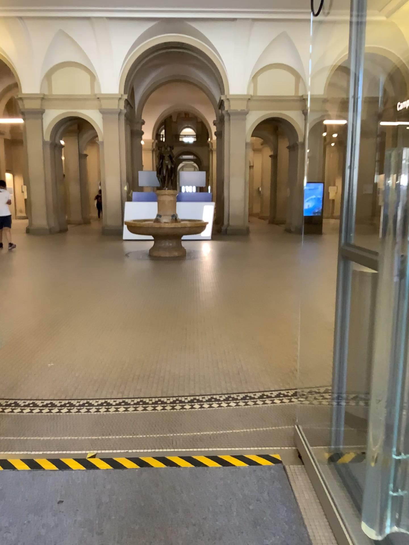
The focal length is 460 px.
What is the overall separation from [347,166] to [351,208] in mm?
207

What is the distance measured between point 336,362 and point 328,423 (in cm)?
61

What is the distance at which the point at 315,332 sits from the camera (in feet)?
15.4

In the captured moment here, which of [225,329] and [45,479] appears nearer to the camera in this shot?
[45,479]

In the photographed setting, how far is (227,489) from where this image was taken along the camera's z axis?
7.27 feet

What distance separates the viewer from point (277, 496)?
2.16 metres

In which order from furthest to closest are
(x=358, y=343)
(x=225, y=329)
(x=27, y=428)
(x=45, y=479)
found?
(x=225, y=329), (x=358, y=343), (x=27, y=428), (x=45, y=479)

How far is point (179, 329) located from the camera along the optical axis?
4.75 meters

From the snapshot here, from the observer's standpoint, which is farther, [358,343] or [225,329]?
[225,329]

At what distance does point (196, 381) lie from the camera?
11.4 feet

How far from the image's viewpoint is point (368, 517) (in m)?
1.61

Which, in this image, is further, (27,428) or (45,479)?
(27,428)

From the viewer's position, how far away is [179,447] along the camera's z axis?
8.50 feet

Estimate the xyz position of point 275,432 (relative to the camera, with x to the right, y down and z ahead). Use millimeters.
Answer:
(416, 966, 2744)

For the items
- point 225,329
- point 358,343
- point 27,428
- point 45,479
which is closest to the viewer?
point 45,479

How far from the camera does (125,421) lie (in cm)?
288

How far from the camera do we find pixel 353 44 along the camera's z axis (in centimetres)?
218

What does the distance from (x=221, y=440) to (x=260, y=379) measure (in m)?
0.95

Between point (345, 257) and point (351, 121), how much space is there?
65cm

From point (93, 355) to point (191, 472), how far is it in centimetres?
191

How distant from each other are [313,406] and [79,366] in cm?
189

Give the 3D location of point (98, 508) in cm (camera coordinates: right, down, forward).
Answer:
(-49, 108, 208)

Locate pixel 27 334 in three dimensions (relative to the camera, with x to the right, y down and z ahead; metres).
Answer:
(-1.76, 0.63, 4.53)
